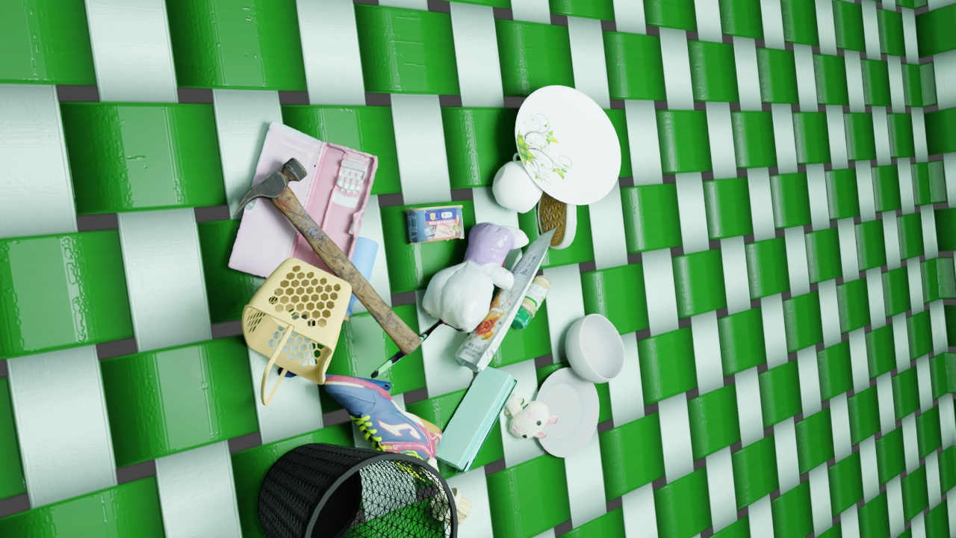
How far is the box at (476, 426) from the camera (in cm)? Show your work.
Edges: (502, 370), (447, 465)
True span ≈ 19.3 cm
Span in the image = √((502 − 447)² + (465 − 370)²) = 110 px
Focal length ≈ 690 px
Distance from the camera = focal length × true span ÷ span in the image = 690 × 19.3 ÷ 110 = 121.1 cm
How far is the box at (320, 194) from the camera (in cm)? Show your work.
Edges: (301, 132), (258, 276)
True span ≈ 22.8 cm
Span in the image = √((301 − 258)² + (276 − 132)²) = 150 px
Distance from the camera = focal length × true span ÷ span in the image = 690 × 22.8 ÷ 150 = 104.9 cm
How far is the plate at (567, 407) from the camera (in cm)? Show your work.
Edges: (566, 367), (566, 457)
True span ≈ 17.7 cm
Span in the image = 457 − 367 = 90 px
Distance from the camera = focal length × true span ÷ span in the image = 690 × 17.7 ÷ 90 = 135.7 cm
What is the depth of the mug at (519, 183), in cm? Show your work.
Edges: (500, 167), (529, 211)
True span ≈ 9.5 cm
Span in the image = √((529 − 500)² + (211 − 167)²) = 53 px
Distance from the camera = focal length × true span ÷ span in the image = 690 × 9.5 ÷ 53 = 123.7 cm
